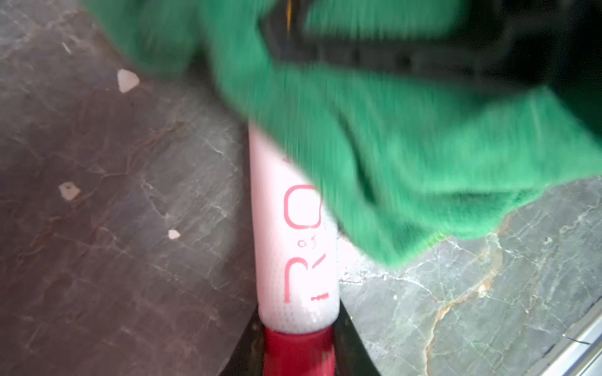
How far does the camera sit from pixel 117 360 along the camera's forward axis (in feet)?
0.30

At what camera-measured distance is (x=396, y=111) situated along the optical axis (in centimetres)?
7.2

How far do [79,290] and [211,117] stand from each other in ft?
0.29

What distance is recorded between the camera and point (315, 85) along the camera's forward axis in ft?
0.24

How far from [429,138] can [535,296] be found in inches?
4.90

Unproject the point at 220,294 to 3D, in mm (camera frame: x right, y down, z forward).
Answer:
(-36, 45, 95)

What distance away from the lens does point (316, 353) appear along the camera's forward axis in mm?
68

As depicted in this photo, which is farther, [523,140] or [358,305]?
[358,305]

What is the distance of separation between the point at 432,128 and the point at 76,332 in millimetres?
158

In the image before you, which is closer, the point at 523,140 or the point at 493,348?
the point at 523,140

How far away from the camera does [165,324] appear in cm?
9.2

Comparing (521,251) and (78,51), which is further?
(521,251)

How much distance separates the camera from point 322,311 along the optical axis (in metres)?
0.07

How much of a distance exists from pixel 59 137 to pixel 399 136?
132 mm

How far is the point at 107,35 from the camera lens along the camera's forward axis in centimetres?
8.6

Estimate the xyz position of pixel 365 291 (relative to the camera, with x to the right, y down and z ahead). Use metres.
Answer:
(0.033, 0.049, 0.105)

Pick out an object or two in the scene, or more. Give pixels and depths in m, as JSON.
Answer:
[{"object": "green cloth", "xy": [407, 156], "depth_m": 0.074}]

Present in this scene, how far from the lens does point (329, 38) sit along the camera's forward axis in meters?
0.07
